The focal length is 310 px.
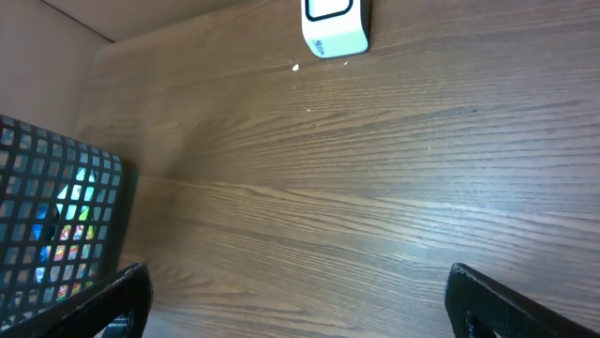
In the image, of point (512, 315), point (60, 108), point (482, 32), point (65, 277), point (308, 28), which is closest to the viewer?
point (512, 315)

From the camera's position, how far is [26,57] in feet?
2.665

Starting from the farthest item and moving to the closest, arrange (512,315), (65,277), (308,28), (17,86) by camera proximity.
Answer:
1. (17,86)
2. (65,277)
3. (308,28)
4. (512,315)

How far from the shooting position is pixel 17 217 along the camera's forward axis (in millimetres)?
481

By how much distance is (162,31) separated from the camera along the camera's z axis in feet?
2.485

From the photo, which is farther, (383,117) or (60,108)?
(60,108)

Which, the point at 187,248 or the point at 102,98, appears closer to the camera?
the point at 187,248

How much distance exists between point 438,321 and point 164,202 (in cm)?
51.6

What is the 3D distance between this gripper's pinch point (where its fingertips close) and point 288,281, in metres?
0.367

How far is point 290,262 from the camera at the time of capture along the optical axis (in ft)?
1.451

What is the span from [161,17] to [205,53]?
0.202 m

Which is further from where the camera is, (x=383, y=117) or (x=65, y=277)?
(x=65, y=277)

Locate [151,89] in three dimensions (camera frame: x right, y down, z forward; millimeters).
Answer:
(-349, -186, 724)

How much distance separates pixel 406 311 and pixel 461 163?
185mm

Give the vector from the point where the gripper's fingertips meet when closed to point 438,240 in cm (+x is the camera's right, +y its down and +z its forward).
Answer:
(16.5, 5.1, 25.8)

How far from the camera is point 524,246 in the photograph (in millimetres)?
312

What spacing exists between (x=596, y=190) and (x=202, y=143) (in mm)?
568

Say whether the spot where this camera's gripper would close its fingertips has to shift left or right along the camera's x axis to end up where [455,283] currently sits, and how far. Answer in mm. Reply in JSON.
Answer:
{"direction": "right", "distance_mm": 47}

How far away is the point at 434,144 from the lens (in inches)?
14.88

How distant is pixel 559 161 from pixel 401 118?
0.172 meters

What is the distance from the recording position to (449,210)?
1.161 ft

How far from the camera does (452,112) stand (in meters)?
0.375

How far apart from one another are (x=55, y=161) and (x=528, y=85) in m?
0.706

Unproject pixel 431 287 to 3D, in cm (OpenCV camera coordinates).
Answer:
(15.4, 13.7, 34.5)

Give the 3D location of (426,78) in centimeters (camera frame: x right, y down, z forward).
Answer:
(17.1, -11.8, 40.0)

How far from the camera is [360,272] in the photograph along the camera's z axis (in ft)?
1.277

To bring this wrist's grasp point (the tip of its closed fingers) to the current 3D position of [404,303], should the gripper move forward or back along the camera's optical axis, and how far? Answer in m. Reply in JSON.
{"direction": "forward", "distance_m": 0.261}
